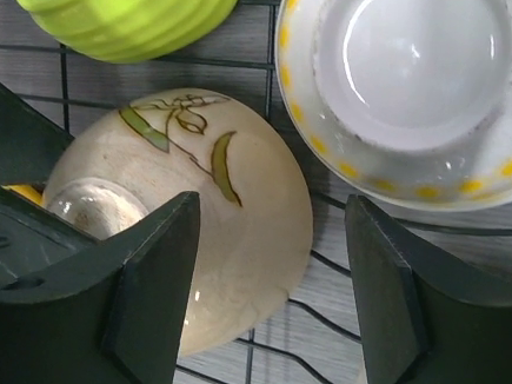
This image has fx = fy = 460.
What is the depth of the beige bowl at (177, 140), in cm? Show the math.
True size ≈ 9.6 cm
Edge pixels: (110, 114), (283, 303)
Size in pixels = √((283 − 110)² + (303 − 114)²) = 256 px
Depth = focal length × true size / size in pixels = 460 × 9.6 / 256 = 17.2 cm
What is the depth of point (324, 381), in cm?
23.2
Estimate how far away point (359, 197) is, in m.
0.139
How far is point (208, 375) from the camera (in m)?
0.262
